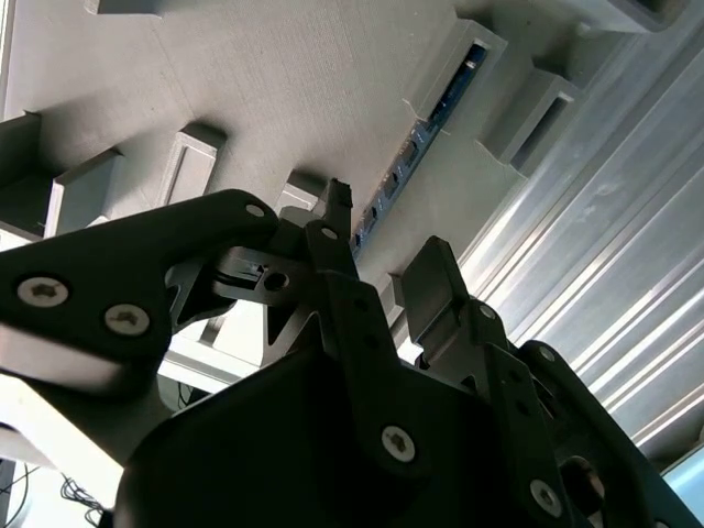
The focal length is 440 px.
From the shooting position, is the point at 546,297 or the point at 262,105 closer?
the point at 262,105

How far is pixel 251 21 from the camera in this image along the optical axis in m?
0.16

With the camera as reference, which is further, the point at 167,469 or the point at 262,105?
the point at 262,105

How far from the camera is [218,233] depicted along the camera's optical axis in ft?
0.32

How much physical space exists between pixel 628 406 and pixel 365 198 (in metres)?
0.22

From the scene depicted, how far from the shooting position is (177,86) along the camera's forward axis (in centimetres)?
17.3

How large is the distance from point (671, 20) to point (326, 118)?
4.60 inches

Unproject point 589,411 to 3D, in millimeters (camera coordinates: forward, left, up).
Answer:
(106, -58, -37)

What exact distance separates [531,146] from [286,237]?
0.11 meters

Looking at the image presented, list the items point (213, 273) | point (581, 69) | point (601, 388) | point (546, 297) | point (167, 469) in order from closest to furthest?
point (167, 469) → point (213, 273) → point (581, 69) → point (546, 297) → point (601, 388)

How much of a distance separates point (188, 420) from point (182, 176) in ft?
0.47

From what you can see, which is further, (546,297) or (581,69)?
(546,297)

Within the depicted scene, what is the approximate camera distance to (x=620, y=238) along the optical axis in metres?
0.21

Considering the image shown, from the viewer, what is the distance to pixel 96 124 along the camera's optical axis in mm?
183

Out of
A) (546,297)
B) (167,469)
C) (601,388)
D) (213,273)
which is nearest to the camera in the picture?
(167,469)

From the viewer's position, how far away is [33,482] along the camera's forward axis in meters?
1.53

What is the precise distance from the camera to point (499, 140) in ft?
0.56

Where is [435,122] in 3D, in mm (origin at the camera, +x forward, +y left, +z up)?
(159, -31, 50)

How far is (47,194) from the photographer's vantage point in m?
0.19

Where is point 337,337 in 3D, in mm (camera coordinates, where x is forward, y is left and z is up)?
(81, 3, -14)

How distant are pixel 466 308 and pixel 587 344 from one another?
0.16 meters

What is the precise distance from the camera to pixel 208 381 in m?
0.27

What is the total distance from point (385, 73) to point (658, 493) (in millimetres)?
154
